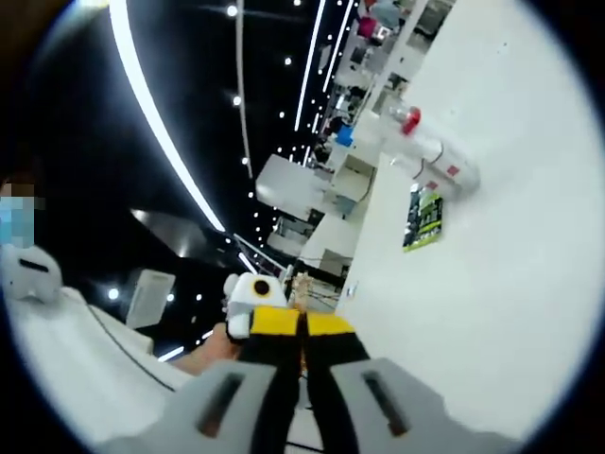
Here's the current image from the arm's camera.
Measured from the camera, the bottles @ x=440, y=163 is nineteen centimetres away.
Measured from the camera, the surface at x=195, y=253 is ninety-two centimetres away.
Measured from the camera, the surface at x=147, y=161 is one hundred eighty-one centimetres away.
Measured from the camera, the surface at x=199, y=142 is two hundred sixty centimetres away.
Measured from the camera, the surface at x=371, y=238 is fifty-six centimetres away.
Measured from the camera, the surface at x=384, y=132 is twenty-four centimetres away.
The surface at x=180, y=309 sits three hundred thirty-eight centimetres from the camera.
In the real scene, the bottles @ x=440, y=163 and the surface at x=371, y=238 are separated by thirty-nine centimetres, point to point.
